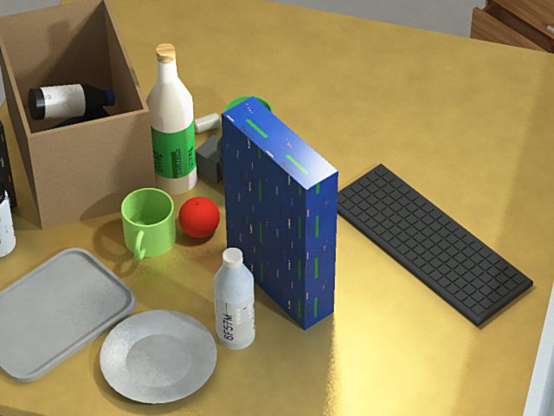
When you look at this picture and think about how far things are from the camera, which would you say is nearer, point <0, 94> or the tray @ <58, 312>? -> The tray @ <58, 312>
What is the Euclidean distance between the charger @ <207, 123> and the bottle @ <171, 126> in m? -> About 0.2m
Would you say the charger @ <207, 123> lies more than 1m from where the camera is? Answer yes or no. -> Yes
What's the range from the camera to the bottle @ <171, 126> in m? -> About 2.8m
